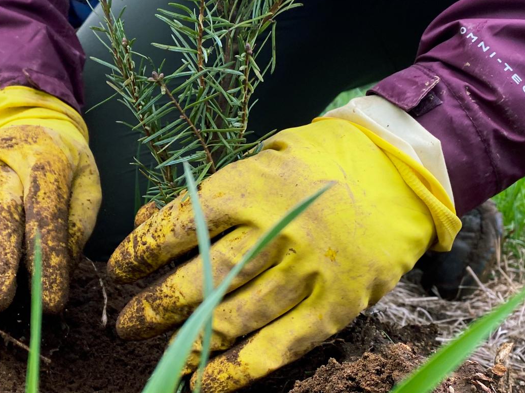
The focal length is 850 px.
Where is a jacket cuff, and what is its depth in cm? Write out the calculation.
Location: (447, 128)
Endpoints: (407, 68), (489, 198)
Apparent span = √((489 - 407)² + (198 - 68)²) = 154 px
Actual span ≈ 9.4 cm
Depth = focal length · actual span / apparent span = 850 · 9.4 / 154 = 51.9 cm
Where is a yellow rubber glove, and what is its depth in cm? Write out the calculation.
Location: (298, 258)
Endpoints: (118, 330), (429, 174)
Apparent span = √((429 - 118)² + (330 - 174)²) = 348 px
Actual span ≈ 20.6 cm
Depth = focal length · actual span / apparent span = 850 · 20.6 / 348 = 50.3 cm
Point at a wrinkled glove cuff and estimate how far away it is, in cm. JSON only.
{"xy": [21, 115], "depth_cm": 69.3}
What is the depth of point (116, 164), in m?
0.91
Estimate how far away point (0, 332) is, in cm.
56.0
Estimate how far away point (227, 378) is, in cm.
49.3
